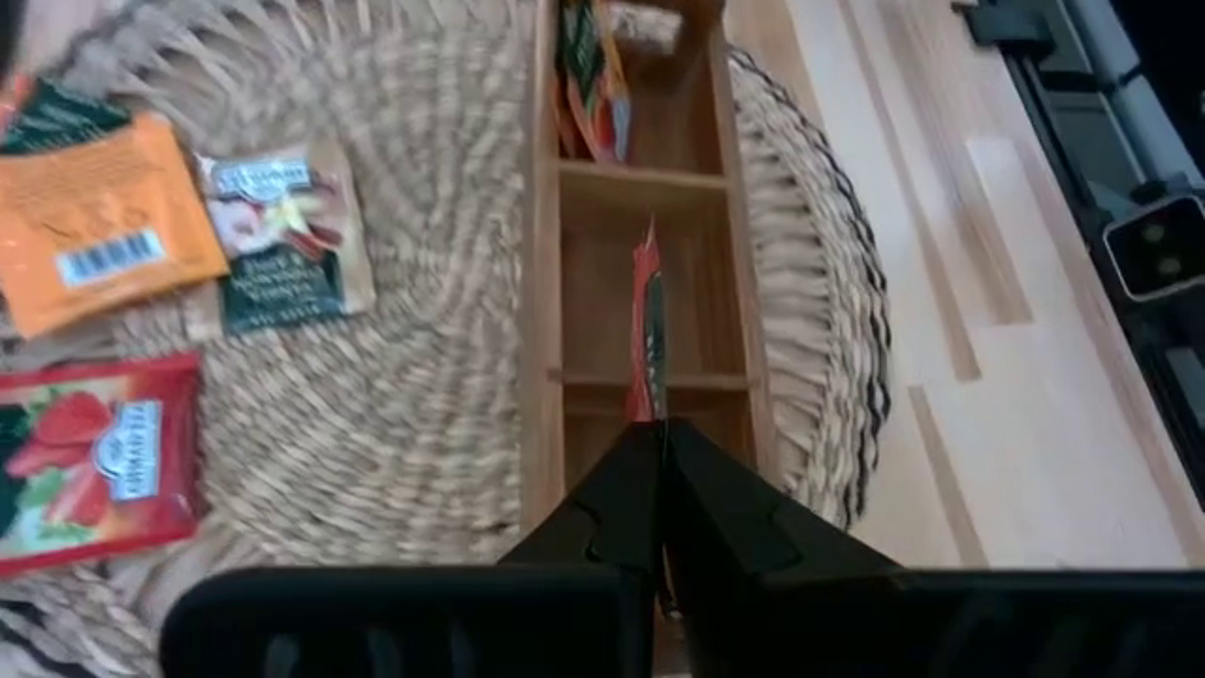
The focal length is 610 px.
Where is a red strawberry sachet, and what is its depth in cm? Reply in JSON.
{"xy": [98, 420], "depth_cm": 19.9}
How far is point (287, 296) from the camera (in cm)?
22.6
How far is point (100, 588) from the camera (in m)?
0.19
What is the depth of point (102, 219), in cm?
21.4
